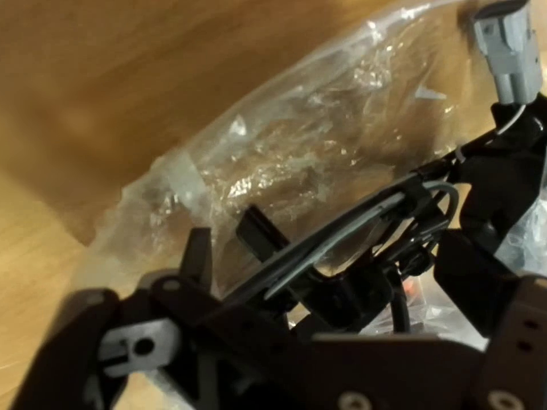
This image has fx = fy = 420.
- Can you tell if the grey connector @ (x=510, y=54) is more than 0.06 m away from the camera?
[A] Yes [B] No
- A
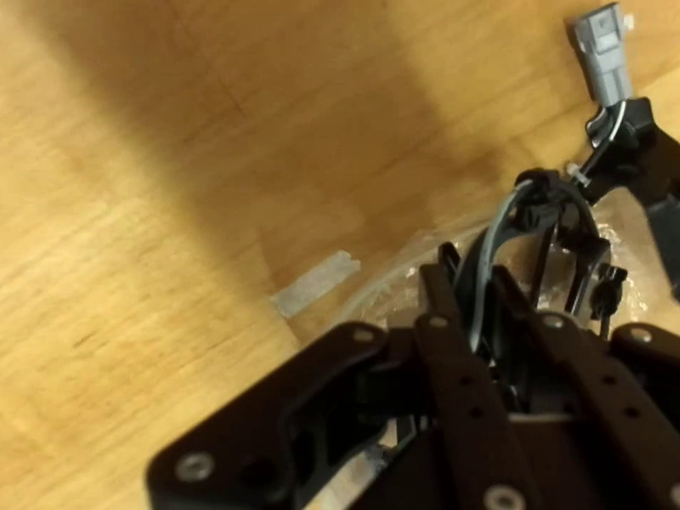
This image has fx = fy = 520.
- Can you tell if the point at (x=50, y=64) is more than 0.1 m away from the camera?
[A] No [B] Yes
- B
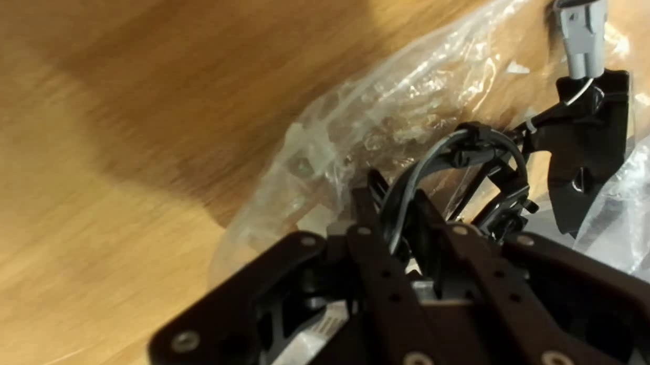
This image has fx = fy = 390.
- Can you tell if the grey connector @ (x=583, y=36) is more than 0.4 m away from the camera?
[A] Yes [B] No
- B
